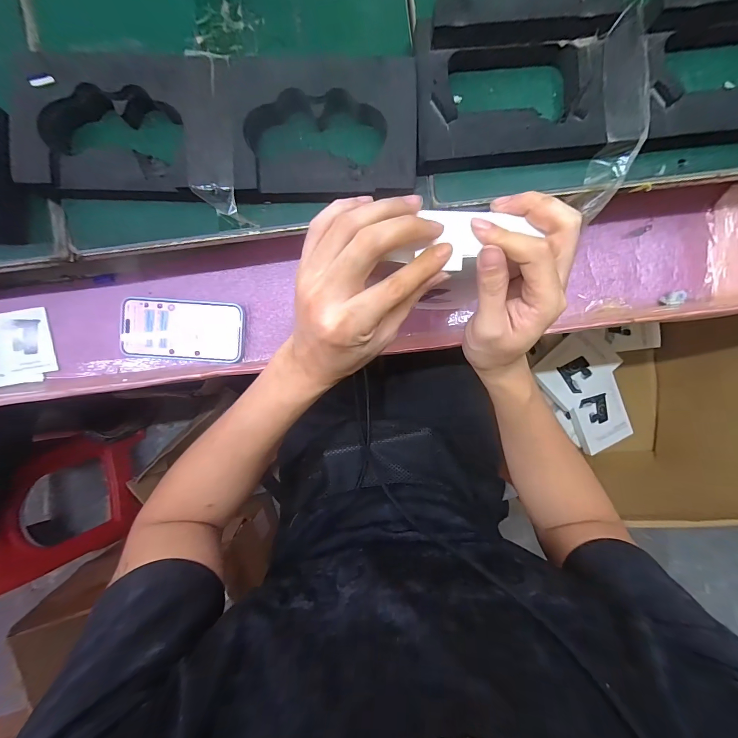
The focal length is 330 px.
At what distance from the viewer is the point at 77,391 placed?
384 mm

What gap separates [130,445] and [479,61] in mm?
1218

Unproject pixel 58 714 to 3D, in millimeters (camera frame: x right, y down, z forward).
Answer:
(-164, 182, 174)

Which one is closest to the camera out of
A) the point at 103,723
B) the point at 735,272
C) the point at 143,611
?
the point at 103,723

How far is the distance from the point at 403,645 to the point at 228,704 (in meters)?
0.10

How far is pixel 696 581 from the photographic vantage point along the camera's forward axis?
112.7 centimetres

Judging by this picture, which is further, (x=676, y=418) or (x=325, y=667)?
(x=676, y=418)

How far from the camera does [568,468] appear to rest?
34.6 centimetres

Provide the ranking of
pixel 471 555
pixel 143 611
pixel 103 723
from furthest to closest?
pixel 471 555 > pixel 143 611 > pixel 103 723

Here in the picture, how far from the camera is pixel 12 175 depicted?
321 millimetres

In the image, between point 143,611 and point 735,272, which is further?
point 735,272

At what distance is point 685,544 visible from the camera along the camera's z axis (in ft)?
3.71

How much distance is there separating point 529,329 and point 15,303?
0.67m

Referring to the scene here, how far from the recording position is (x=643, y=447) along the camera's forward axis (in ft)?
3.65

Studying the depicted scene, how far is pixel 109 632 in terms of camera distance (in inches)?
8.47

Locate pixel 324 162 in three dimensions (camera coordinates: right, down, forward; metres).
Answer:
(-0.045, -0.211, 0.339)

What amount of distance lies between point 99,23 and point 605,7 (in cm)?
50.6

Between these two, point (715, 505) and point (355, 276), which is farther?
point (715, 505)

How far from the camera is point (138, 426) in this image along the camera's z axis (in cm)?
105.2

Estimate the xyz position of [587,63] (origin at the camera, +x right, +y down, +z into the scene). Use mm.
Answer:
(214, -300, 324)

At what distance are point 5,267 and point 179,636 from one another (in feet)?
1.35

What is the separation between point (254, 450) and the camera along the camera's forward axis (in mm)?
311

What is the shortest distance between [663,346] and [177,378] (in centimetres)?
132.8
